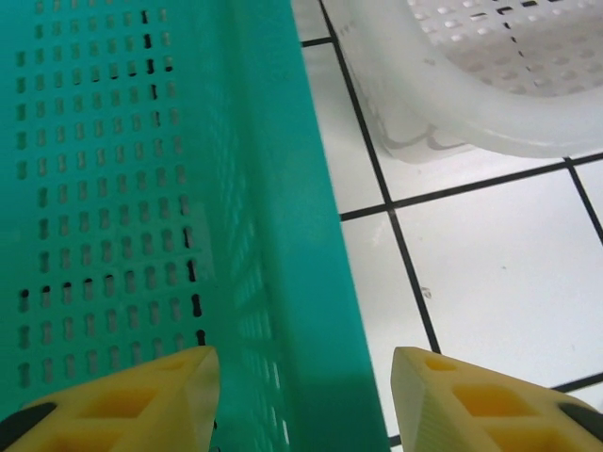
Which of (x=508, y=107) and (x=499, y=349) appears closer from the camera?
(x=508, y=107)

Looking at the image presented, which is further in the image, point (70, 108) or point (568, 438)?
point (70, 108)

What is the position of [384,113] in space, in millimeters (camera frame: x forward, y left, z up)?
(182, -42, 56)

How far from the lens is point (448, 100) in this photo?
7.6 centimetres

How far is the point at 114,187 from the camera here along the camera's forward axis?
16.3 cm

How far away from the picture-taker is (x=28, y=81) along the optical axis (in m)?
0.176

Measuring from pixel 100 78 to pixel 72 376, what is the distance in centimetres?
13.4

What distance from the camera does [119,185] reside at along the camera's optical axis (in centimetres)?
16.3

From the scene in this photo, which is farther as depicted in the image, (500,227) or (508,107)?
(500,227)

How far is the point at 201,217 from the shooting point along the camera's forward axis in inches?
6.44

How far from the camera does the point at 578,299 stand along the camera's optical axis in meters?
0.175

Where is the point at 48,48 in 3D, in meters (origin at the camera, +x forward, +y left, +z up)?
(0.182, 0.124, 0.089)

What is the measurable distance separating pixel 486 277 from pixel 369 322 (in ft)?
0.199

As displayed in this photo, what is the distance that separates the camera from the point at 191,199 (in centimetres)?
16.6

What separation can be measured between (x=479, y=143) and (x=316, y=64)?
0.142 meters

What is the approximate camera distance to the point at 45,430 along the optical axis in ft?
0.189
